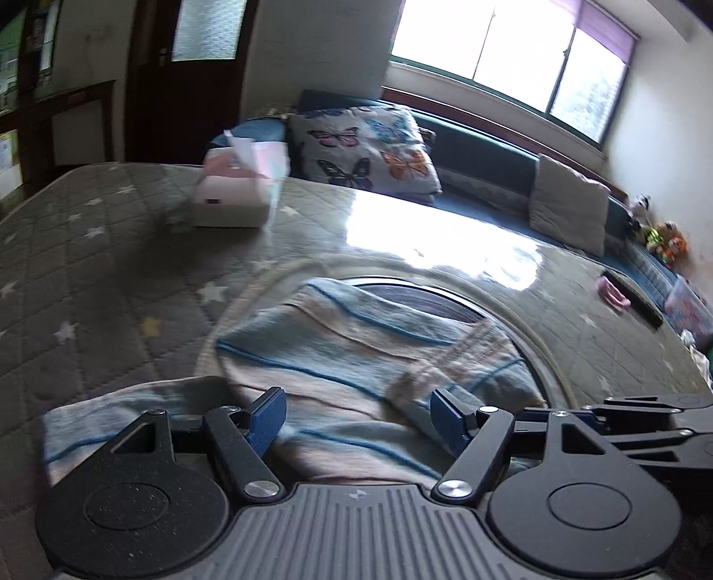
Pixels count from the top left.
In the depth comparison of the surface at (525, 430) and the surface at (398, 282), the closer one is the surface at (525, 430).
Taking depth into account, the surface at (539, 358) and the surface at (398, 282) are 16 centimeters apart.
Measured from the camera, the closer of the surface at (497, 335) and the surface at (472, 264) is the surface at (497, 335).
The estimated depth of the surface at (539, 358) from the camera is 28 centimeters.
